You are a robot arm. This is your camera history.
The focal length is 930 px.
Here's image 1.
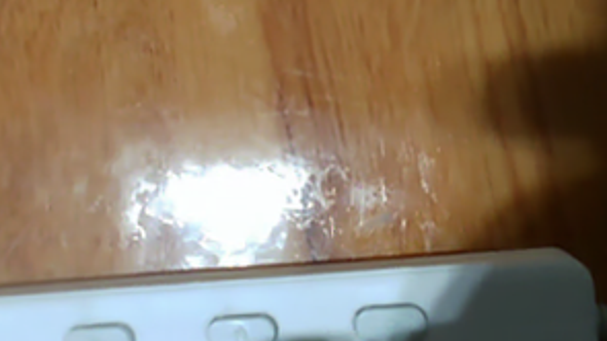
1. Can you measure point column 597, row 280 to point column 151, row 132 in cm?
14.8 cm
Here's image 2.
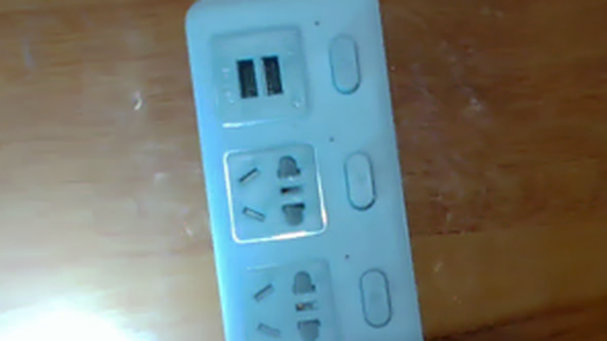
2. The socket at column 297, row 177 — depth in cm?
33.0 cm
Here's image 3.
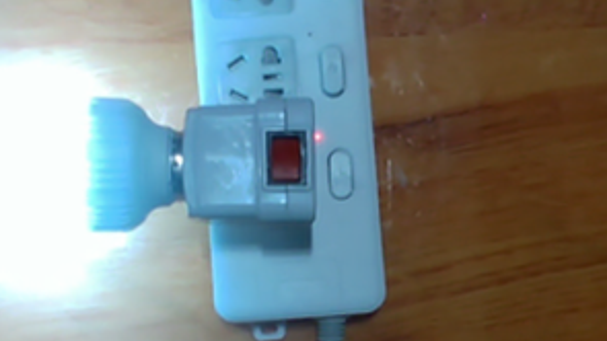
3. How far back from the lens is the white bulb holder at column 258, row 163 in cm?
31.6 cm
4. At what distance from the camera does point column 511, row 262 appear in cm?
41.0 cm
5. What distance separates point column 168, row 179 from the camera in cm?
32.9 cm
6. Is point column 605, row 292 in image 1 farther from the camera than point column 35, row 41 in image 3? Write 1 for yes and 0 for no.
0
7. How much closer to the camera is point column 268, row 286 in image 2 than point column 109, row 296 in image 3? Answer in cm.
7.4 cm
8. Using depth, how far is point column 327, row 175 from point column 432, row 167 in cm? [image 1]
3.3 cm
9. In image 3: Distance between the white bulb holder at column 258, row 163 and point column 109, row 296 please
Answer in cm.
12.3 cm
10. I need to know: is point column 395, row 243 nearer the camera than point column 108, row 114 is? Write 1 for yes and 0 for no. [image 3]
0
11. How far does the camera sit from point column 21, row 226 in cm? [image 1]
30.0 cm
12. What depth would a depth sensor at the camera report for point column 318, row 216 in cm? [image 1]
29.6 cm
